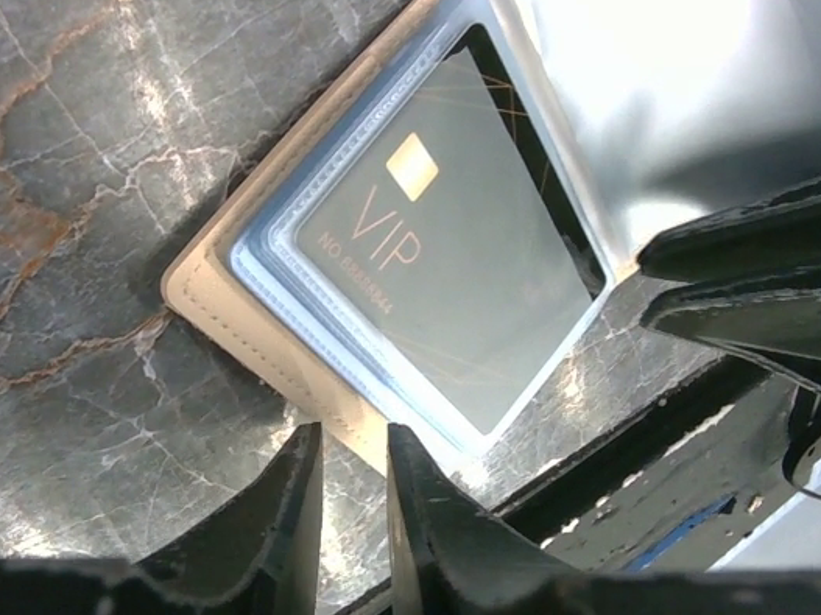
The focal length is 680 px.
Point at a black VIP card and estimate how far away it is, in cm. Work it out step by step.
Position in the image: (441, 235)
Opposite edges: (380, 329), (547, 162)
Span in the image = √((547 − 380)² + (329 − 162)²) = 236 px
Real span ≈ 5.2 cm
Distance from the camera = focal length × real span ÷ span in the image = 680 × 5.2 ÷ 236 = 15.0 cm
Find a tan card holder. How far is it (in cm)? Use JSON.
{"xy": [207, 298], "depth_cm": 12.4}
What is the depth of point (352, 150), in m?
0.121
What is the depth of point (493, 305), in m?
0.156
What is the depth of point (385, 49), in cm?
12.6
